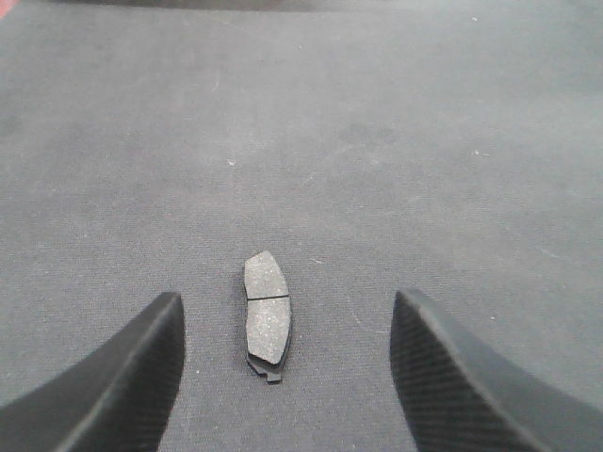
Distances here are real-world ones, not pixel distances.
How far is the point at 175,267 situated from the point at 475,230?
276mm

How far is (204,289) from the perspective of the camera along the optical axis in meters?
0.379

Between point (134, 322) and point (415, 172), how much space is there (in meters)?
0.439

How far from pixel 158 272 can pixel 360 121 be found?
307 mm

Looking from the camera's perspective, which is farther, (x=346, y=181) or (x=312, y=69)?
(x=312, y=69)

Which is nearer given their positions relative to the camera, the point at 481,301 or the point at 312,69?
the point at 481,301

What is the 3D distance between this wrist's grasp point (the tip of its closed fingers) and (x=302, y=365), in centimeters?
23.0

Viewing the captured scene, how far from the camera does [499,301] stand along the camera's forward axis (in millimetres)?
382

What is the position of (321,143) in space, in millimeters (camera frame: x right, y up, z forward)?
(37, 71, 532)

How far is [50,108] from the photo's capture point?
56.1 cm

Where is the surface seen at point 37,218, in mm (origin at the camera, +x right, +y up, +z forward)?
(-231, -12, 428)

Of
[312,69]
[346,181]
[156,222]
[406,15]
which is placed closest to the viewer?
[156,222]

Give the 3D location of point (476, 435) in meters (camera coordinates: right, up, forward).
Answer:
(0.030, -0.037, 0.076)

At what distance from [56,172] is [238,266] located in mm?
227

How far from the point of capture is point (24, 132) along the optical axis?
525 mm

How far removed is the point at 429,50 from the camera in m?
0.721

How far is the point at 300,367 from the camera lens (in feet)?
1.094

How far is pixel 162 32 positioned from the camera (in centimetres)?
73.2

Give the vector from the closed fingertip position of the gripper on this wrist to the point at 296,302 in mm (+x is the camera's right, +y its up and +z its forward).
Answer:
(5, -48, 252)

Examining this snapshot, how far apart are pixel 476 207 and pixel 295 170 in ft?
0.608

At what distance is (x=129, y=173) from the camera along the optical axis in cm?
48.0

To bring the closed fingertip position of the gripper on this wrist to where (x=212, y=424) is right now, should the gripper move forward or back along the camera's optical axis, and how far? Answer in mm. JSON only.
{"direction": "forward", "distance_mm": 183}

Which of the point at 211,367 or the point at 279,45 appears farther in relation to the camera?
the point at 279,45

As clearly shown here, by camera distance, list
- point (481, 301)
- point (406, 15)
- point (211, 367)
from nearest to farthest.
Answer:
point (211, 367)
point (481, 301)
point (406, 15)

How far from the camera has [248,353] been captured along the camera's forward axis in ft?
1.088

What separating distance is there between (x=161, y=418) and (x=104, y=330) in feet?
0.901

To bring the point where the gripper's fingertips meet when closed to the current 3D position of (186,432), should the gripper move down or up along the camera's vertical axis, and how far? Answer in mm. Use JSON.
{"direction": "down", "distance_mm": 116}
